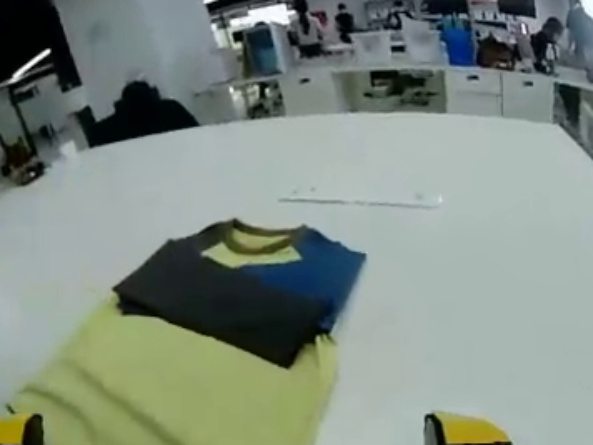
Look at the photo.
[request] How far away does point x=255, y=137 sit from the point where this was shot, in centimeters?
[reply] Approximately 103.9 cm.
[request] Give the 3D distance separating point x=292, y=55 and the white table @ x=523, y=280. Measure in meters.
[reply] Just about 2.485 m.
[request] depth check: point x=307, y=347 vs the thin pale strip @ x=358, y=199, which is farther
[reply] That would be the thin pale strip @ x=358, y=199.
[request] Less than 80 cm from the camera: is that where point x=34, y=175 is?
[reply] No
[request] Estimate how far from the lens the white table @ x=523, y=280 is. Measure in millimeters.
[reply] 375 mm, roughly.
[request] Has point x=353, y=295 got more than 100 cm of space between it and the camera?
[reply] No
